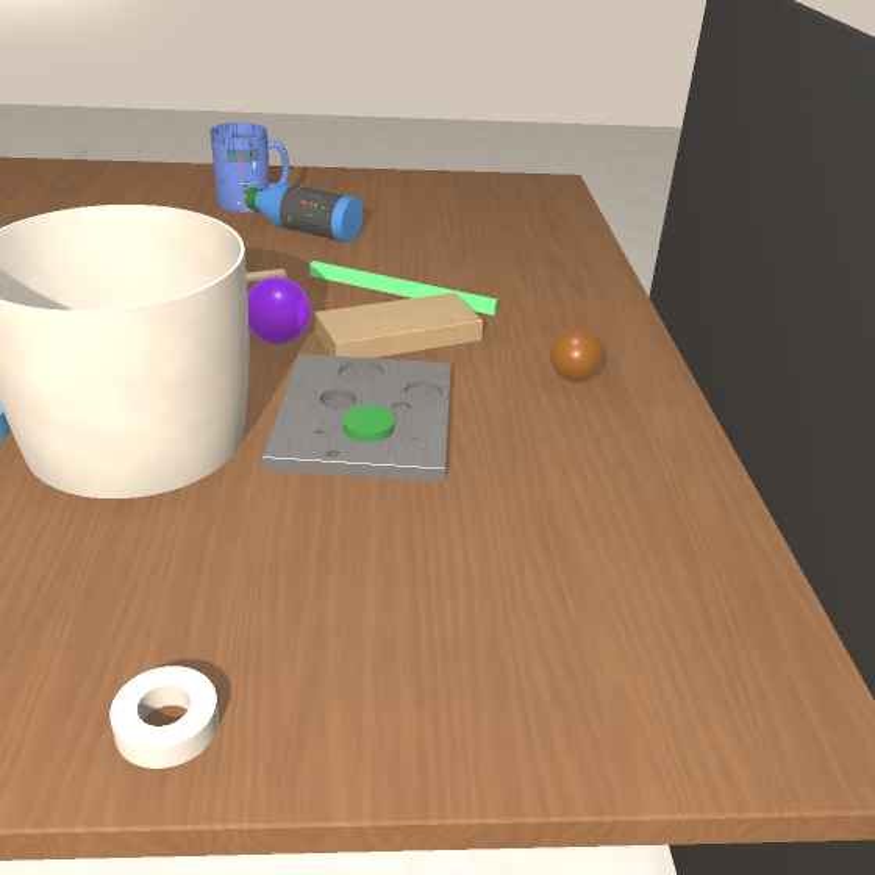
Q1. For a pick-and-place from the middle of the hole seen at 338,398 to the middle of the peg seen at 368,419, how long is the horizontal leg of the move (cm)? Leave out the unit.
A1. 5.8

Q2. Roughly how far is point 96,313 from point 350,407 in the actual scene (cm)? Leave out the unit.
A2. 27.7

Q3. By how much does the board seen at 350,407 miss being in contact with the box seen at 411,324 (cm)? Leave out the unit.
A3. 0.7

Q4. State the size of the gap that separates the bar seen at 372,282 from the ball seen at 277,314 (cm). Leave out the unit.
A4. 13.1

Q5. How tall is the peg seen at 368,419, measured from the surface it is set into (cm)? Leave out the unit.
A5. 0.9

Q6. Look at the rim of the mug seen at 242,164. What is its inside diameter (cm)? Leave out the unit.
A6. 7.4

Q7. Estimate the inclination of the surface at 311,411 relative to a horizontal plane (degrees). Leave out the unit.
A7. 1

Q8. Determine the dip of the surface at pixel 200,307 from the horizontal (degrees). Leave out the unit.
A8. 90

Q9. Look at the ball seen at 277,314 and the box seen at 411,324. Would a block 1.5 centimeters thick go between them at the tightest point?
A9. no

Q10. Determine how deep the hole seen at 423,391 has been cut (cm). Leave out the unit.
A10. 0.5

